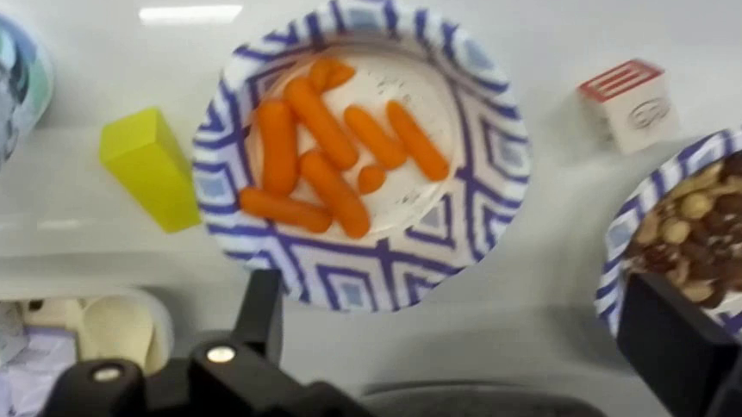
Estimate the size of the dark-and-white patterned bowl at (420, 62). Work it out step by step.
True span ~ 14.7 cm
Edges: (211, 235), (508, 82)
Span in the image = sqrt((508 - 211)**2 + (235 - 82)**2) = 334 px
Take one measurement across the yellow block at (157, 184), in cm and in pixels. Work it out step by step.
True span ~ 6.3 cm
Edges: (120, 119), (182, 229)
Span in the image = sqrt((182 - 120)**2 + (229 - 119)**2) = 126 px
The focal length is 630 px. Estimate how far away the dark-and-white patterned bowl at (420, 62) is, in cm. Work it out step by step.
Distance = focal length * true span / span in the image = 630 * 14.7 / 334 = 27.7 cm
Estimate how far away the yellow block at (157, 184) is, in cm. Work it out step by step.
Distance = focal length * true span / span in the image = 630 * 6.3 / 126 = 31.5 cm
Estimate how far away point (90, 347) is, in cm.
35.6
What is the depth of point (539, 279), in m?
0.357
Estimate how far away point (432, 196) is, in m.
0.327
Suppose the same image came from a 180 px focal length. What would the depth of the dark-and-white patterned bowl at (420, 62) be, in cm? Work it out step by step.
Distance = focal length * true span / span in the image = 180 * 14.7 / 334 = 7.9 cm
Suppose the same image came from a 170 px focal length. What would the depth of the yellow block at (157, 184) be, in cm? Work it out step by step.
Distance = focal length * true span / span in the image = 170 * 6.3 / 126 = 8.5 cm
